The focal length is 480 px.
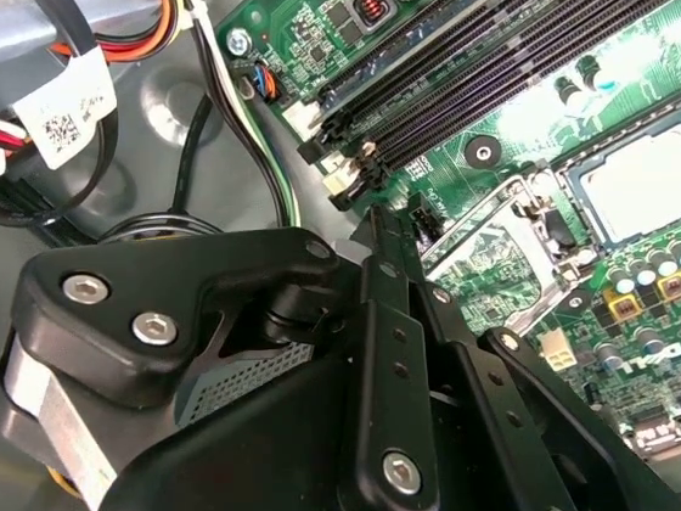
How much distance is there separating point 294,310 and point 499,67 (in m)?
0.094

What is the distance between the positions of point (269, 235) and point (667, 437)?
216 millimetres

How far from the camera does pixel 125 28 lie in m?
0.125

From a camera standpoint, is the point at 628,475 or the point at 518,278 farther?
the point at 518,278

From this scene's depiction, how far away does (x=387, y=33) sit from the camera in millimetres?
141

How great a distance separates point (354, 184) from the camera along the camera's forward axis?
157 mm

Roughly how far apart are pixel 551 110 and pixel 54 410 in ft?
0.498

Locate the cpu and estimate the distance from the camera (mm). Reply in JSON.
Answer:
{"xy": [642, 184], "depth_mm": 154}

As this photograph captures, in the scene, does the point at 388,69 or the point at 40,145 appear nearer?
the point at 40,145

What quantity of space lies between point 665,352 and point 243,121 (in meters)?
0.194

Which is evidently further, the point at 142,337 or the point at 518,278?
the point at 518,278

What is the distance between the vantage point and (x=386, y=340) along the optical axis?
0.090m

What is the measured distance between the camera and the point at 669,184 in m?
0.153

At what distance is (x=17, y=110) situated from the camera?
3.09 inches

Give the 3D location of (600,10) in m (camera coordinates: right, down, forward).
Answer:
(0.072, -0.068, 0.132)

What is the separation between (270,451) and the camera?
0.065m

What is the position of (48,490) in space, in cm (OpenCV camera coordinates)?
(-9.4, 7.6, 15.4)

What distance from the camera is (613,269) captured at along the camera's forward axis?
0.585 feet
